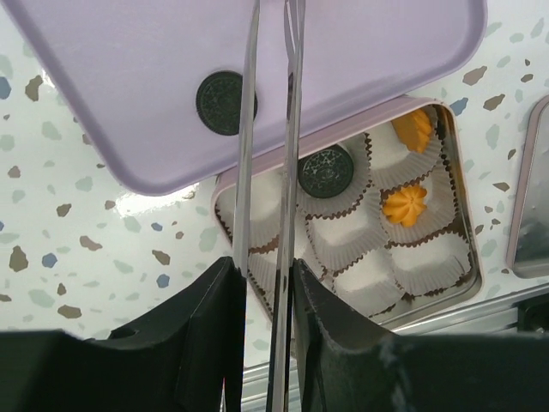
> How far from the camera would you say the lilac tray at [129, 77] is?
It's 24.5 cm away.
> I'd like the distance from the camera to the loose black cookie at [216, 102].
Maybe 24.5 cm.
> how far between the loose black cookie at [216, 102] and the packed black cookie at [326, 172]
~10.0 cm
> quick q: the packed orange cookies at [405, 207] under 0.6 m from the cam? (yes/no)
Yes.
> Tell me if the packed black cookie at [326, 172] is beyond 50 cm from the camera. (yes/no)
No.
